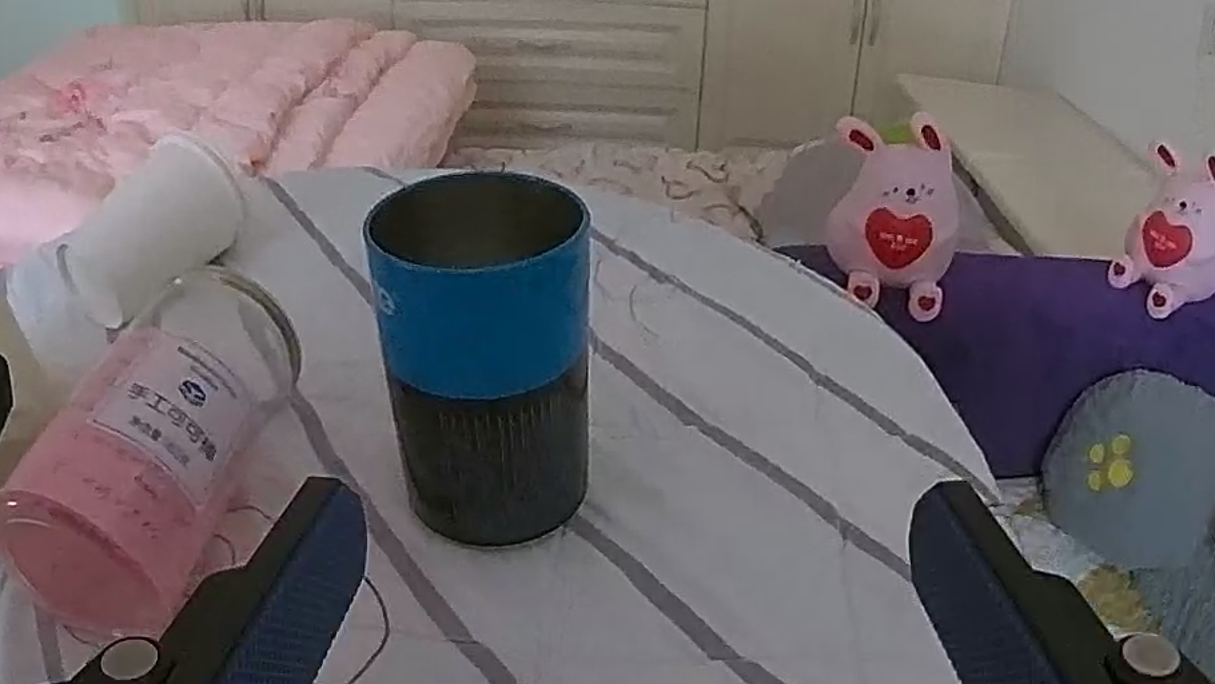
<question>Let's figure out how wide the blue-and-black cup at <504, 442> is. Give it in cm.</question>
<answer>5.9 cm</answer>
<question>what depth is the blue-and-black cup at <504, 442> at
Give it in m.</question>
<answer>0.235 m</answer>
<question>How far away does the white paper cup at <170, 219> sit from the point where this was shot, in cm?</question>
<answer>35.8 cm</answer>
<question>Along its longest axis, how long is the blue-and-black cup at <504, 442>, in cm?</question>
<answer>11.9 cm</answer>
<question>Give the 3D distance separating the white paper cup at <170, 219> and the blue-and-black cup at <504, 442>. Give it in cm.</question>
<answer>23.9 cm</answer>
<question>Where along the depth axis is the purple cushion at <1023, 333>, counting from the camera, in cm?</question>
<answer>66.7 cm</answer>
